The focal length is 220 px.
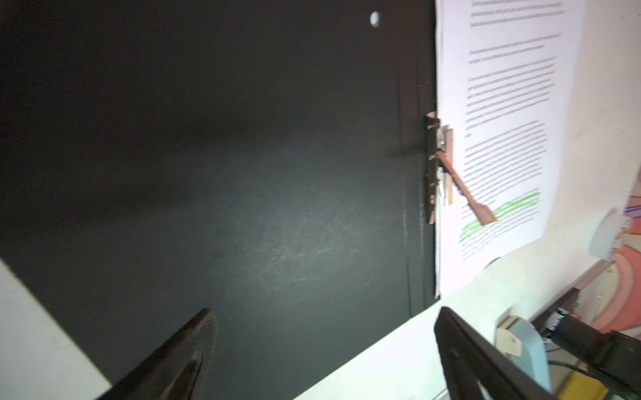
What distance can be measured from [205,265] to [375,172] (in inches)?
5.27

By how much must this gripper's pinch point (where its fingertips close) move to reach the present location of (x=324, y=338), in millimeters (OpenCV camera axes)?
(3, 68, 107)

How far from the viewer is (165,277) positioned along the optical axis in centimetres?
13.1

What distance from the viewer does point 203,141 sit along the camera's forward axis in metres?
0.122

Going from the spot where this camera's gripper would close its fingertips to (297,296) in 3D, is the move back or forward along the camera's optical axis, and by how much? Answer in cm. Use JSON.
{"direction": "forward", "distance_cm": 8.2}

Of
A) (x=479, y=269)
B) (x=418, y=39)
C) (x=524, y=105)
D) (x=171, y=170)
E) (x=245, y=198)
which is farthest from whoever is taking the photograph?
(x=479, y=269)

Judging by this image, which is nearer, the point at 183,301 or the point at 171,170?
the point at 171,170

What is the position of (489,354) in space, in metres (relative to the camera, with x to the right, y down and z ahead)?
(0.051, 0.045, 0.069)

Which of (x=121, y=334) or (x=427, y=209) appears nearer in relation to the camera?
(x=121, y=334)

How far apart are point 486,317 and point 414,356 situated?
0.145 metres

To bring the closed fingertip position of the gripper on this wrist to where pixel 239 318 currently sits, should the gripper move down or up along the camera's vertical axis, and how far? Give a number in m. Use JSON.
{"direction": "down", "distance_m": 0.030}

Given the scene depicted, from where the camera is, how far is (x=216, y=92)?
0.388 feet

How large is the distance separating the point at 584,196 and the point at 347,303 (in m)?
0.466

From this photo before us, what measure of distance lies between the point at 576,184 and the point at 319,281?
0.442 m

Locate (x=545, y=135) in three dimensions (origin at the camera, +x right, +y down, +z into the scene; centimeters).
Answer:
(26.9, -6.9, 26.9)

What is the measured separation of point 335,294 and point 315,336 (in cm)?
3.9

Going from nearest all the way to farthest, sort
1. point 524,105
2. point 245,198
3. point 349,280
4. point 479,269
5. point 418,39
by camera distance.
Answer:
point 245,198
point 418,39
point 349,280
point 524,105
point 479,269

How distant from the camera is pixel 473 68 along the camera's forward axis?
0.191 meters

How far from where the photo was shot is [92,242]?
11.3 cm

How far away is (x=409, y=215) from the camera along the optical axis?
0.205 metres

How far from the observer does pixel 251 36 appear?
0.118 metres

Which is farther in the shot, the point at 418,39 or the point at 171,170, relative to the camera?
the point at 418,39

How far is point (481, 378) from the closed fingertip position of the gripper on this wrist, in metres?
0.056

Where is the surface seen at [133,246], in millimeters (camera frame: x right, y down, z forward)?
(-102, 25, 121)

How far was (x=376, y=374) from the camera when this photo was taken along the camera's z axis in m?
0.255

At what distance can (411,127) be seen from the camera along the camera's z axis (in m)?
0.180

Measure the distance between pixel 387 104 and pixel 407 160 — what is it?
4.8 centimetres
